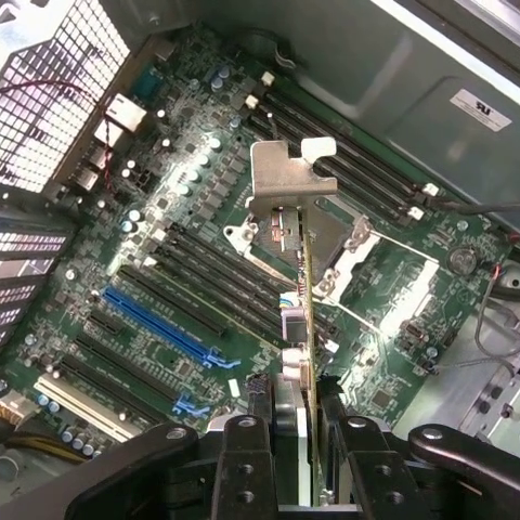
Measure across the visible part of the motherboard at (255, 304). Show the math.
True size ≈ 29.5 cm
Edges: (79, 200), (412, 396)
Size in pixels = sqrt((412 - 79)^2 + (396 - 200)^2) = 386 px
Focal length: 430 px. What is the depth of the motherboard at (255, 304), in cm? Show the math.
Distance from the camera = focal length * true size / size in pixels = 430 * 29.5 / 386 = 32.9 cm
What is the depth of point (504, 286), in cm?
34.6
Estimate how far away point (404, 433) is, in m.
0.335
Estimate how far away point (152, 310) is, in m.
0.323
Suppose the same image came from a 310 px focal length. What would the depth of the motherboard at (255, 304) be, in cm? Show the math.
Distance from the camera = focal length * true size / size in pixels = 310 * 29.5 / 386 = 23.7 cm
